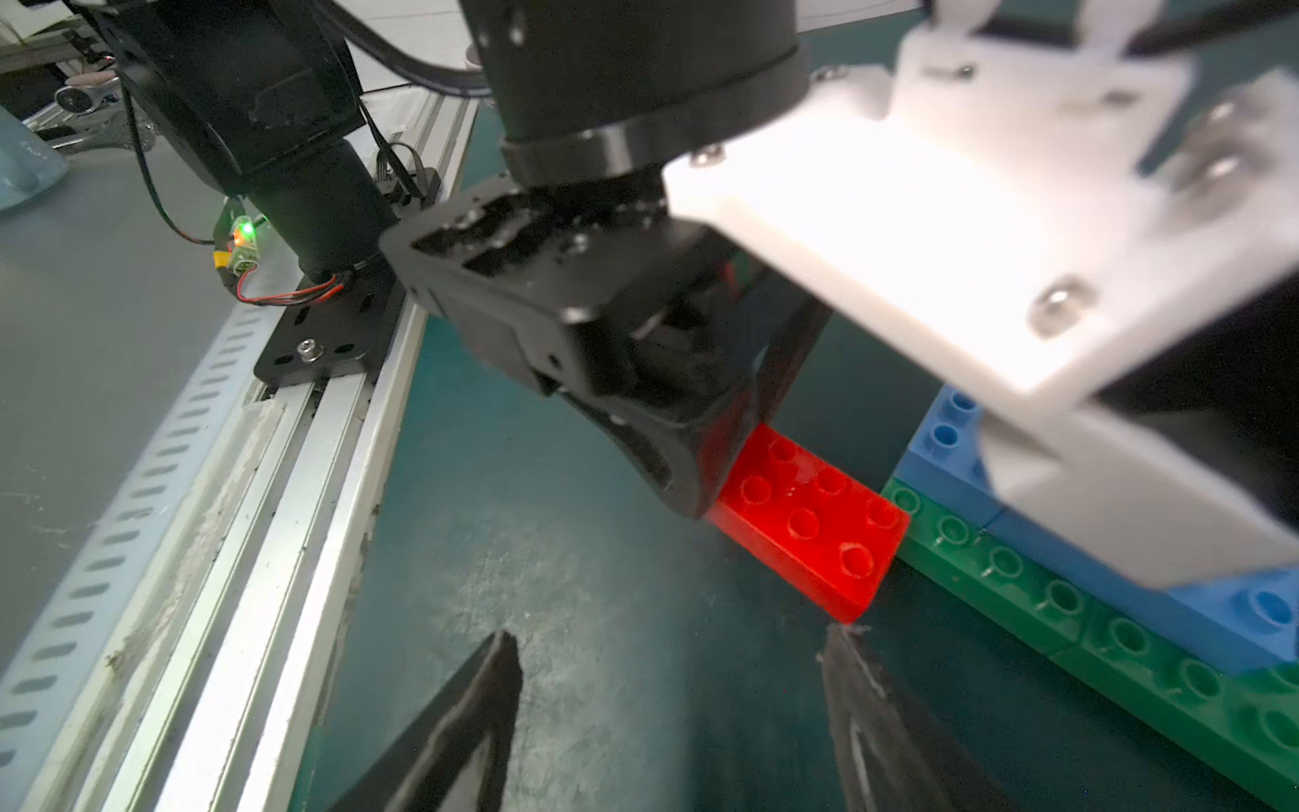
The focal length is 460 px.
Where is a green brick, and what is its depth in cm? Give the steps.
Position in the image: (1030, 601)
Edge pixels: (960, 597), (996, 539)
Size in the image = sqrt((996 - 960)**2 + (597 - 539)**2) = 68 px
Real size ~ 2.3 cm
Depth = focal length * real size / size in the image = 460 * 2.3 / 68 = 15.6 cm
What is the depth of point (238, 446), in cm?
24.3
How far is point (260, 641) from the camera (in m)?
0.182
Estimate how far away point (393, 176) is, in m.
0.343
